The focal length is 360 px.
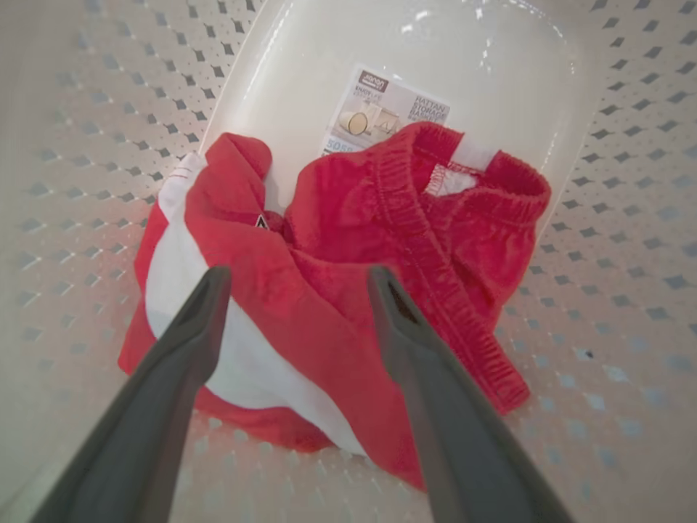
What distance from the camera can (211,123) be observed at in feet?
0.625

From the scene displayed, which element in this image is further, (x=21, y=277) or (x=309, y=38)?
(x=309, y=38)

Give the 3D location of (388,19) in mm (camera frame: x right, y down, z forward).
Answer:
(22, -130, 188)

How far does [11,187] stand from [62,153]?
0.022m

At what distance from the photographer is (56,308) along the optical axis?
12.7cm

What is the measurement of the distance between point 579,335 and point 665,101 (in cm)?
9.9

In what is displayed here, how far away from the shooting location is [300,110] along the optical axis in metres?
0.196

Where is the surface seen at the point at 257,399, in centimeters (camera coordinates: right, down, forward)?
(-3.5, 5.3, 13.6)

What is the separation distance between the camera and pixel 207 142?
0.196m

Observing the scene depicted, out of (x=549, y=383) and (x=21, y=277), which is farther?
(x=549, y=383)

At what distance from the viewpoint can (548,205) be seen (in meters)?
0.189

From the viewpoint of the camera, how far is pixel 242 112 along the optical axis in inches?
7.67

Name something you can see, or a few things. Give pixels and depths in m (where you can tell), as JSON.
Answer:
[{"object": "clothing", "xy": [339, 239]}, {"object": "paper sticker", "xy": [388, 110], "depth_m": 0.199}]

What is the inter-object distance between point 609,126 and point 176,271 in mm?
203

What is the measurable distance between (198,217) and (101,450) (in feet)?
0.336

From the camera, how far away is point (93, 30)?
111 millimetres

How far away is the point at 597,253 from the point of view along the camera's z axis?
0.156 m
